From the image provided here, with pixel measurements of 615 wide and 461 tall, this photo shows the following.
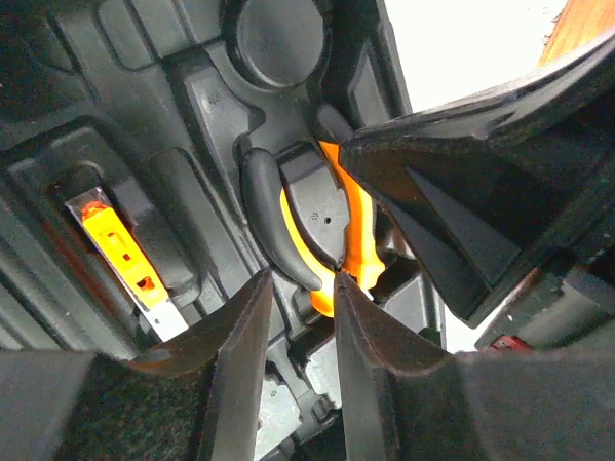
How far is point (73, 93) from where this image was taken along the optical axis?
124 millimetres

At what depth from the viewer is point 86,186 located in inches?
5.00

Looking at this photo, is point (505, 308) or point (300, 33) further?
point (300, 33)

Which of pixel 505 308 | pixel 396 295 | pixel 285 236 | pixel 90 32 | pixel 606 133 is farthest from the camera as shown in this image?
pixel 396 295

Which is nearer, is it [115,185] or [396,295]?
[115,185]

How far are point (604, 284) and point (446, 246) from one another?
0.159ft

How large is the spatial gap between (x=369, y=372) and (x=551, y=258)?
0.162ft

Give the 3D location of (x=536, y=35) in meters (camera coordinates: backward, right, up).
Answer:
(-0.241, 0.141, 0.120)

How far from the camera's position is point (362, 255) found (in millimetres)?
188

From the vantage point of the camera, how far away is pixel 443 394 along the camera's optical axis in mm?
39

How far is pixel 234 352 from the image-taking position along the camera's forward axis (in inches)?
3.01

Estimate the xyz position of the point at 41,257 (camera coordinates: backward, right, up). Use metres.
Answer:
(-0.113, -0.076, -0.008)

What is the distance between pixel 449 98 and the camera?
8.63 inches

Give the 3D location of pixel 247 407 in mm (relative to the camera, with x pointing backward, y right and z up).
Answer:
(-91, -14, -40)

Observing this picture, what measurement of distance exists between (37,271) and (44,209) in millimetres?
18

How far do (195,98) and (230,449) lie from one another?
106 millimetres

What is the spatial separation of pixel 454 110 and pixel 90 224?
0.117 meters

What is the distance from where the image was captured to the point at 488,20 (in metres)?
0.216

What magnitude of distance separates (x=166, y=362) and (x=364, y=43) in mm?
134

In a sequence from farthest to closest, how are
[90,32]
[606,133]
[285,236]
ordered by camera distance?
[285,236] → [90,32] → [606,133]

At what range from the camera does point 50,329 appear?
4.72 inches

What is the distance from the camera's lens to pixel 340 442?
0.233 metres

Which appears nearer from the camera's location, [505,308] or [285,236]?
[505,308]
